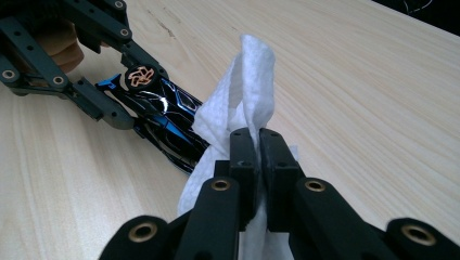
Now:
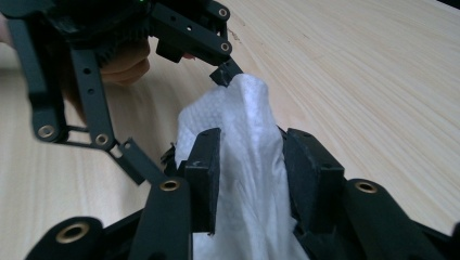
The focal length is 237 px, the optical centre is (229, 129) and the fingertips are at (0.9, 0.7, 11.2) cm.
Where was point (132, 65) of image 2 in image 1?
[62, 49]
